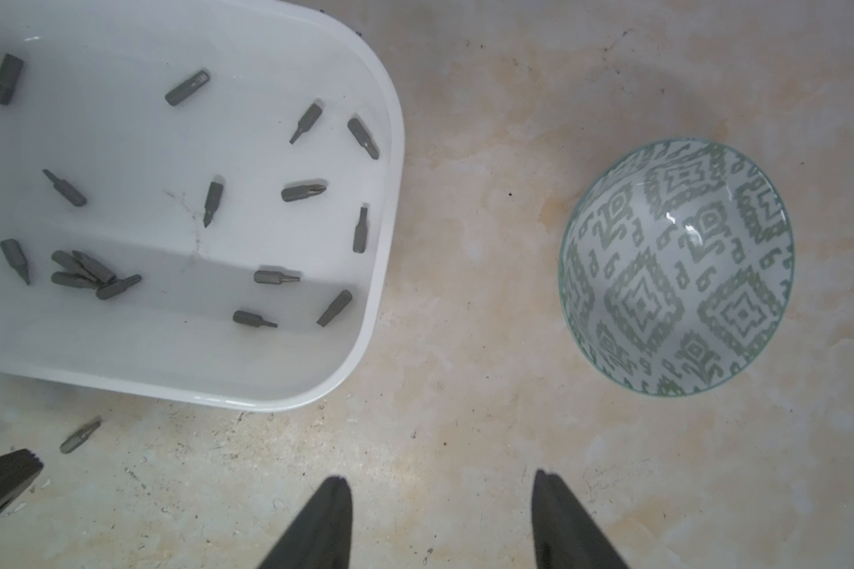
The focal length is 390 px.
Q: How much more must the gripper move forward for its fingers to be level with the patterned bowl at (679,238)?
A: The gripper's remaining advance to be level with the patterned bowl at (679,238) is 15.2 centimetres.
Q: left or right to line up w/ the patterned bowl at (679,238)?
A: Relative to the gripper, the patterned bowl at (679,238) is on the right.
